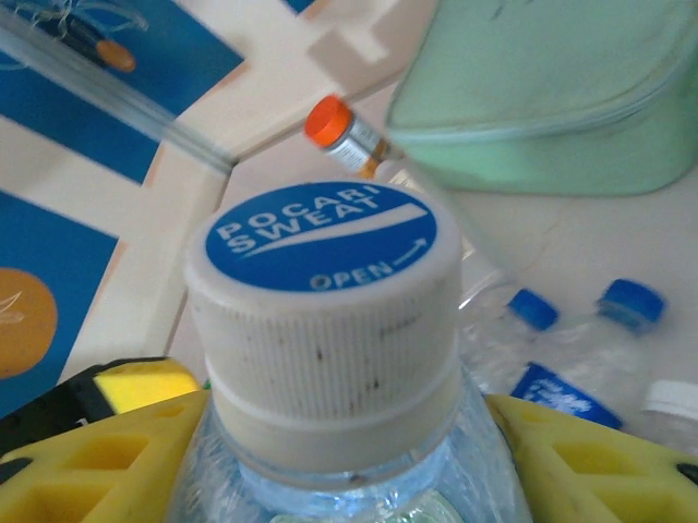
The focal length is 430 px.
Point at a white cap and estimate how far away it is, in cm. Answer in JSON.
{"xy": [323, 282], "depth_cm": 5.7}
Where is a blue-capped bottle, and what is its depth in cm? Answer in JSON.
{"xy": [587, 371], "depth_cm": 22.2}
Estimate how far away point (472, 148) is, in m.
0.315
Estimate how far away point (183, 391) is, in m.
0.232
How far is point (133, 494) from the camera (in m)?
0.058
